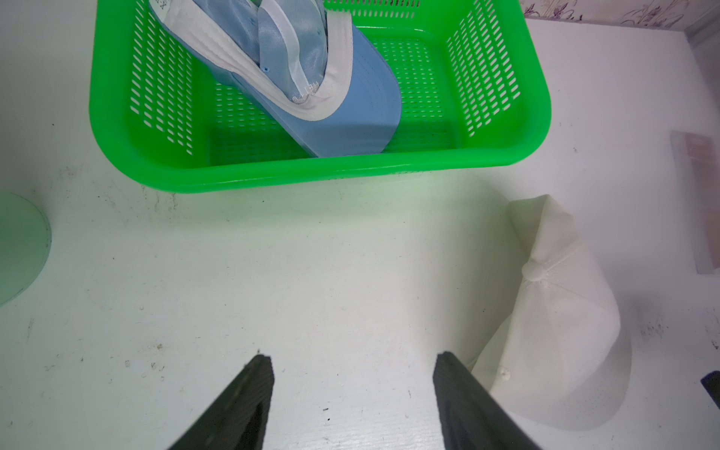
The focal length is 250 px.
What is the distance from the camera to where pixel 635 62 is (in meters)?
0.409

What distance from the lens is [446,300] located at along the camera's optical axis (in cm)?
27.8

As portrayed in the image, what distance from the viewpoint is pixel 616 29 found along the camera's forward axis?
16.59 inches

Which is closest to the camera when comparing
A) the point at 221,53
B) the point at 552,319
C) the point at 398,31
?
the point at 552,319

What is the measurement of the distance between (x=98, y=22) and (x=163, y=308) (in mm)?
224

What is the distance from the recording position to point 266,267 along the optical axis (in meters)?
0.261

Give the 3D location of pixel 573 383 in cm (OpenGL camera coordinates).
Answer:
(16.4, -11.3, -18.9)

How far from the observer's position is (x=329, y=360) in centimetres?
25.0

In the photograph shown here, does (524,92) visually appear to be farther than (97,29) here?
Yes

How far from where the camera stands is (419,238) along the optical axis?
0.290 m

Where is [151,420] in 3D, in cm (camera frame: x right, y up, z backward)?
(-17.8, -16.3, -22.0)

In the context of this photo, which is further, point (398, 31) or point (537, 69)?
point (398, 31)

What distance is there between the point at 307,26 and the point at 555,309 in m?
0.314

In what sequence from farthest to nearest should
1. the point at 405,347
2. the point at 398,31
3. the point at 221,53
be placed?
the point at 398,31 → the point at 405,347 → the point at 221,53

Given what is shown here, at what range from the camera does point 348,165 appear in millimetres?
194

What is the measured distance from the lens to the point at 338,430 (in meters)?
0.238

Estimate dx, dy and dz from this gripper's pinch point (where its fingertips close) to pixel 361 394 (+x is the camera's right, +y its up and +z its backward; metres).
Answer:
(0.006, -0.108, -0.152)

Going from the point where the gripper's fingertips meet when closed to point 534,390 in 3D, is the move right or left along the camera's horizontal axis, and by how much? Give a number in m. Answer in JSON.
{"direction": "right", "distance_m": 0.138}

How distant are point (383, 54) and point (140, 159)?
0.299 meters

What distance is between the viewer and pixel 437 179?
310mm

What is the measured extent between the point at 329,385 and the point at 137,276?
0.687ft

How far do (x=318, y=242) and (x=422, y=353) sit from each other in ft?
0.506

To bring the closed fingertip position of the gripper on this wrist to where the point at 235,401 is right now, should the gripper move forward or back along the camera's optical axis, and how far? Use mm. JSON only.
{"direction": "back", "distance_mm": 25}

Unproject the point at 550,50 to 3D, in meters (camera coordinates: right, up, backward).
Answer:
(0.301, 0.246, -0.388)

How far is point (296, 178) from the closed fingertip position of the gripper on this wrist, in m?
0.133

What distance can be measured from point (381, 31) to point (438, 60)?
85 millimetres
